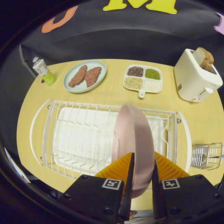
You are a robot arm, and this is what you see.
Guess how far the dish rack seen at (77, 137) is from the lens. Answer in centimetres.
32.9 centimetres
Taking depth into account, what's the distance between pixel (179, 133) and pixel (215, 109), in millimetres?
299 millimetres
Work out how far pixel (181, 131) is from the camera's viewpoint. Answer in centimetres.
30.2 centimetres
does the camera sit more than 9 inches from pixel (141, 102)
yes
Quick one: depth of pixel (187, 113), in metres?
0.328 metres
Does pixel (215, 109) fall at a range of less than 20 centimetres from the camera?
no
